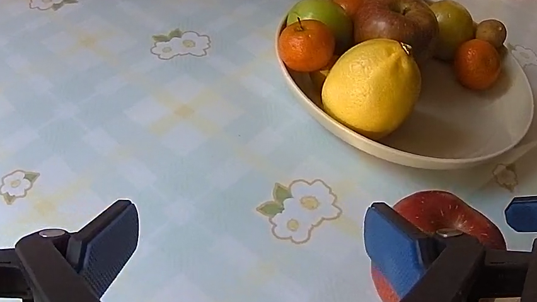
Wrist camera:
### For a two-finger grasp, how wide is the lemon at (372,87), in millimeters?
It measures about 51 millimeters.

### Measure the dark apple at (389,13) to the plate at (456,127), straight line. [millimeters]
It comes to 91 millimeters.

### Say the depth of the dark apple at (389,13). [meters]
0.296 meters.

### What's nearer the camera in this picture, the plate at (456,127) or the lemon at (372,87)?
It's the lemon.

